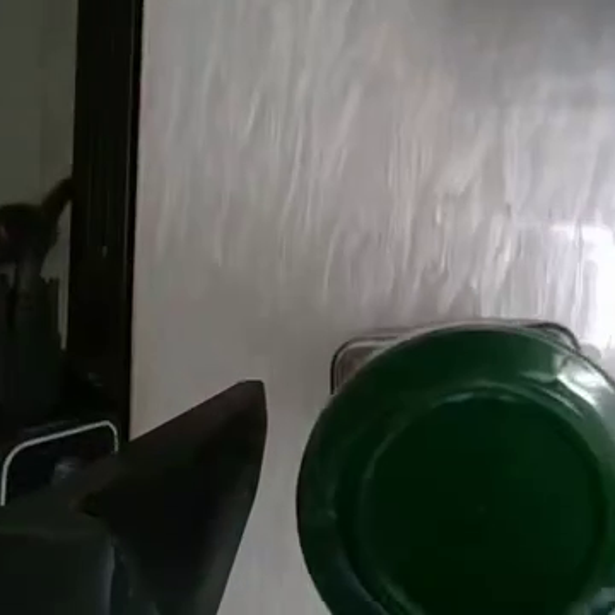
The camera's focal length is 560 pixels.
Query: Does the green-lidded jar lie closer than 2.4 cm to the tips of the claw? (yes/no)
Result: no
